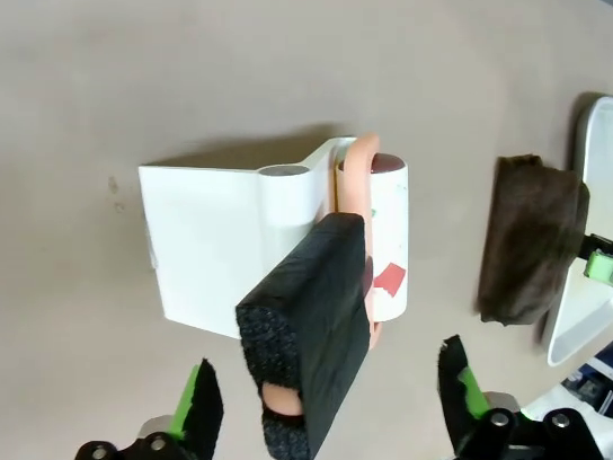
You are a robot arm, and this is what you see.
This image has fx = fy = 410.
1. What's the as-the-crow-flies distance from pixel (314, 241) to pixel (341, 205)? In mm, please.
Close to 50 mm.
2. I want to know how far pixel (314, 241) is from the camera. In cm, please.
Somewhere near 15.5 cm.
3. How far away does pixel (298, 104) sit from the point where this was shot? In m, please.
Looks like 0.252 m.
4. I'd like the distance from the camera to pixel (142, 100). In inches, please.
About 8.4 in.
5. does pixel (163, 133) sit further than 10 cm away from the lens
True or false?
True.
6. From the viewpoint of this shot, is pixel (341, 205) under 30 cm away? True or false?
True.
